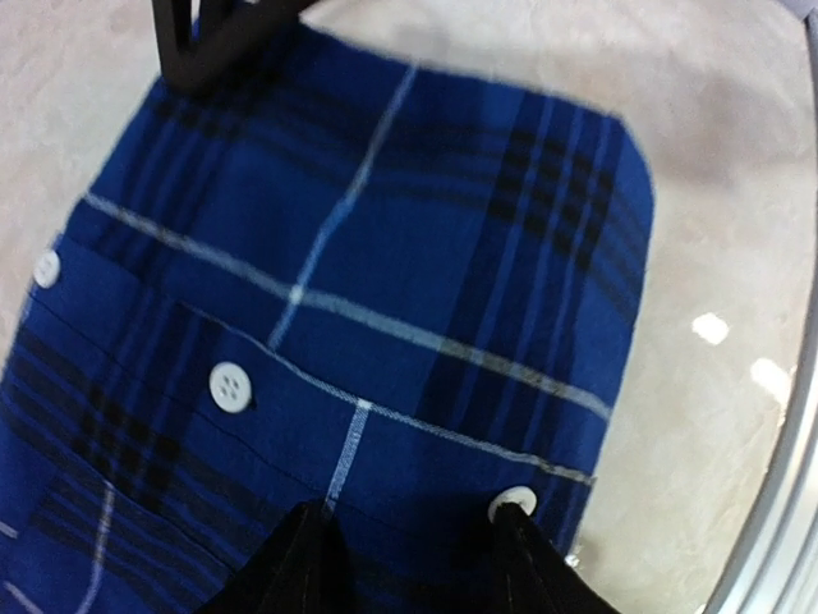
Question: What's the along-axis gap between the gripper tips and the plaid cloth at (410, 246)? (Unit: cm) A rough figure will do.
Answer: Approx. 5 cm.

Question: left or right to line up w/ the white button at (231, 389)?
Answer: Left.

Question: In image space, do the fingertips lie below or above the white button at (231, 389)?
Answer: Below.

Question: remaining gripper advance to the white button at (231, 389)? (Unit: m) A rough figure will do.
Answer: Approx. 0.02 m.

